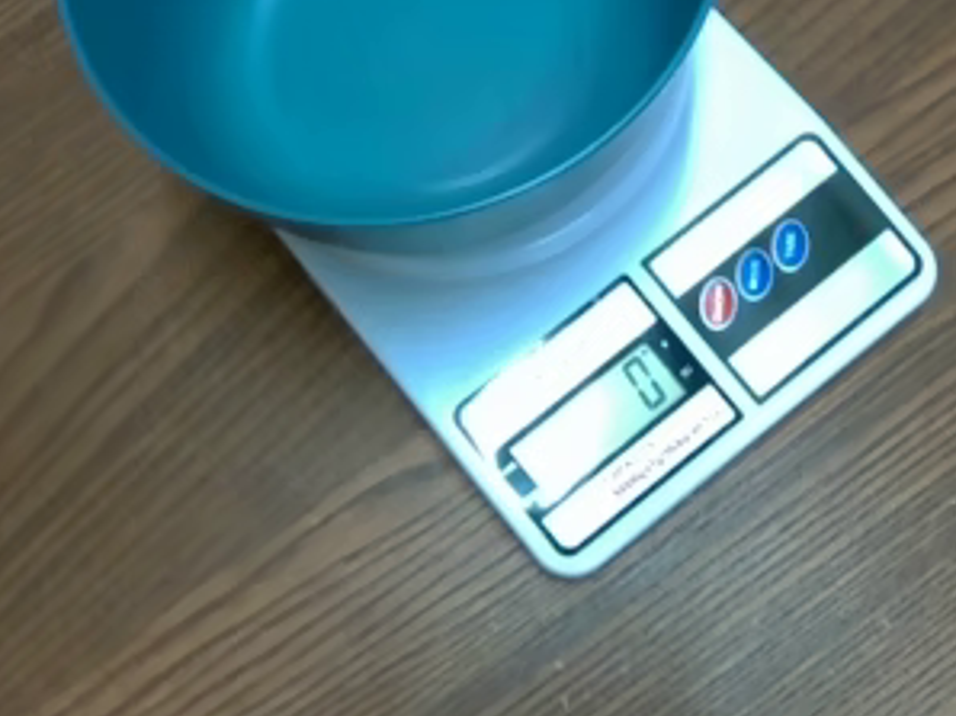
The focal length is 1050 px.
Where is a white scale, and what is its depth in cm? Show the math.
Location: (598, 348)
Edge pixels: (424, 414), (807, 107)
Apparent size = √((807 - 424)² + (414 - 107)²) = 491 px
Actual size ≈ 15.0 cm
Distance = focal length × actual size / apparent size = 1050 × 15.0 / 491 = 32.1 cm
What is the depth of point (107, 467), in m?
0.333
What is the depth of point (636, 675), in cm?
31.0
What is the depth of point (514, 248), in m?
0.300
